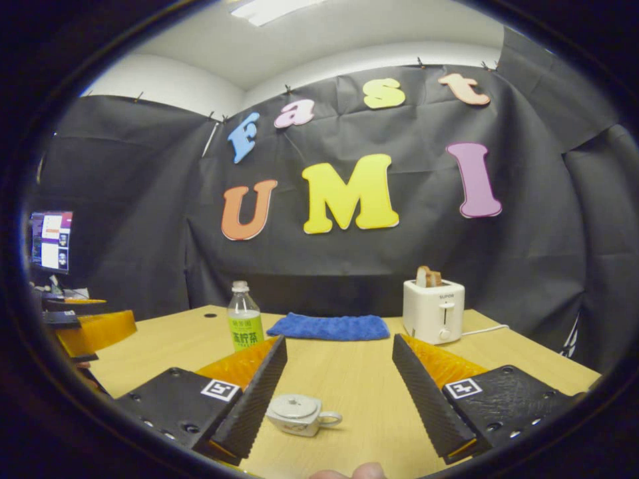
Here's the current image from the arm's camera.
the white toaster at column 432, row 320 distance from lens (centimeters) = 38.8
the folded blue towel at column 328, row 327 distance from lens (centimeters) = 56.6
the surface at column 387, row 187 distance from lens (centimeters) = 68.3
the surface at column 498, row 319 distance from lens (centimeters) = 47.4
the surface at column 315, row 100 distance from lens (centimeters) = 93.3
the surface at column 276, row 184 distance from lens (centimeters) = 88.5
